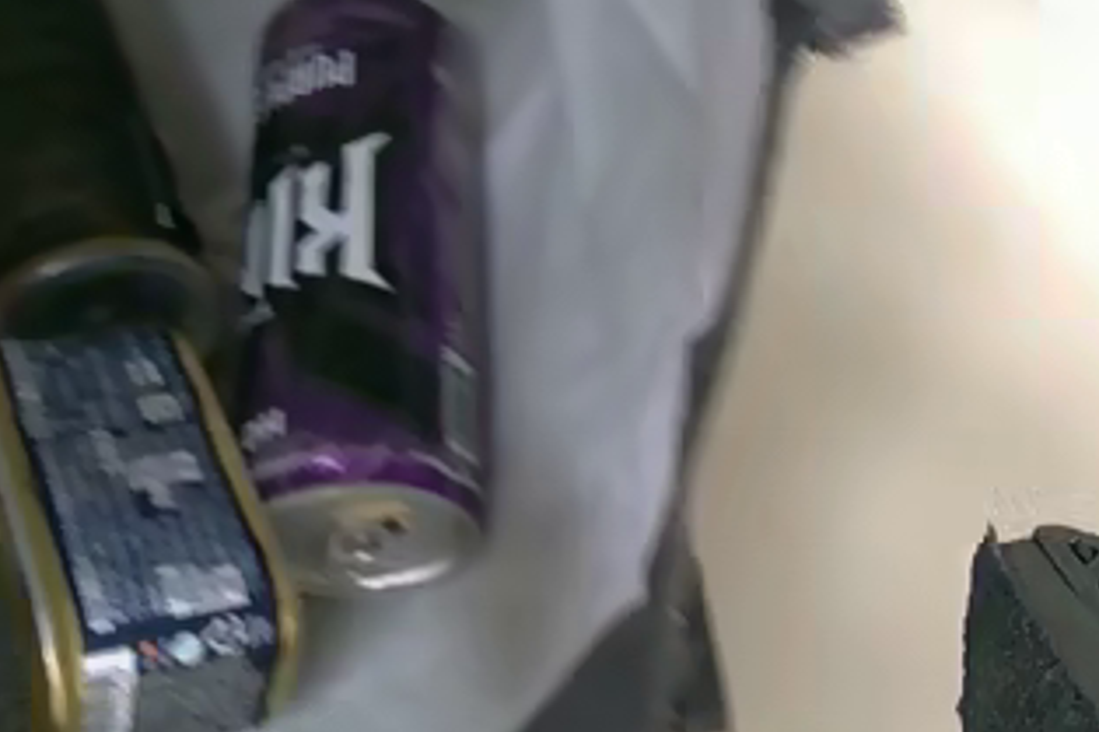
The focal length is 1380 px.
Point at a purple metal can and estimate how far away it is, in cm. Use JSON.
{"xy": [362, 401], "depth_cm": 29.0}
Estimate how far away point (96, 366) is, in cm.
30.1
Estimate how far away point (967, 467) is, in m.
0.352
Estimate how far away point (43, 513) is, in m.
0.272
